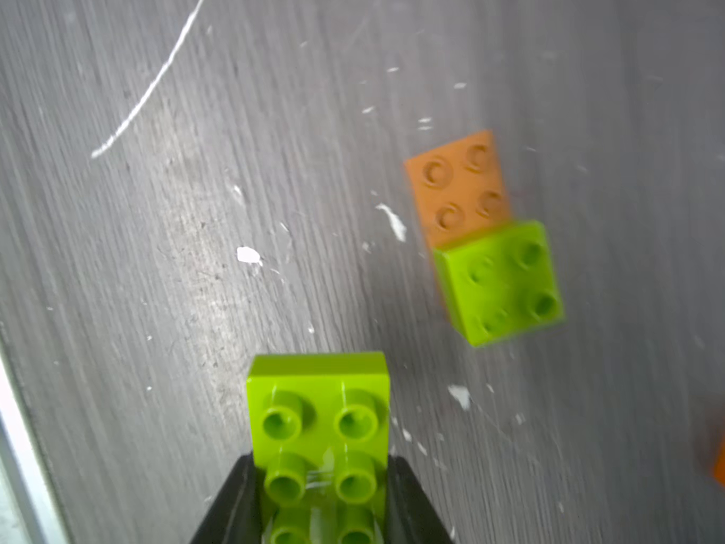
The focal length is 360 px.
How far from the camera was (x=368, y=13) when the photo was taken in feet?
0.433

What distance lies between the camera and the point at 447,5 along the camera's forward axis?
0.133m

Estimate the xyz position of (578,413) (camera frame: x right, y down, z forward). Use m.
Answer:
(0.089, 0.055, 0.157)

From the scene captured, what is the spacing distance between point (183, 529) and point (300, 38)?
20.5 cm

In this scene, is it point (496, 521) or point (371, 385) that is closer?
point (371, 385)

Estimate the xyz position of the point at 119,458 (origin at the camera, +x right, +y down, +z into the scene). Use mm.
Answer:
(-111, 79, 155)

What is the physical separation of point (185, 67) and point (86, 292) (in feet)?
0.316

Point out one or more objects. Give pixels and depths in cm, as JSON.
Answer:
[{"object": "lime green square", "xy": [500, 282], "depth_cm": 11.7}, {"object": "lime green oblong lego brick", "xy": [318, 417], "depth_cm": 7.7}, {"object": "brown-orange square", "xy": [458, 184], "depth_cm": 13.1}]

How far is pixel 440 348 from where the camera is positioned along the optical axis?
0.151 metres

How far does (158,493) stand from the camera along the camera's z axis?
15.8cm

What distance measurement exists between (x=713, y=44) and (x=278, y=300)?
0.182 metres

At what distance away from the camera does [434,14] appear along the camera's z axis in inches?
5.23

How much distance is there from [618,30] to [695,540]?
0.647 feet

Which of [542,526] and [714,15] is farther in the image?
[542,526]

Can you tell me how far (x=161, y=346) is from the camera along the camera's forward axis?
0.486 feet

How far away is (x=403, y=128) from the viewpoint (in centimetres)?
13.8

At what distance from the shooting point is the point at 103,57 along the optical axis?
5.15 inches

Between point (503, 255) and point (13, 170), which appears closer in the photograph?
point (503, 255)
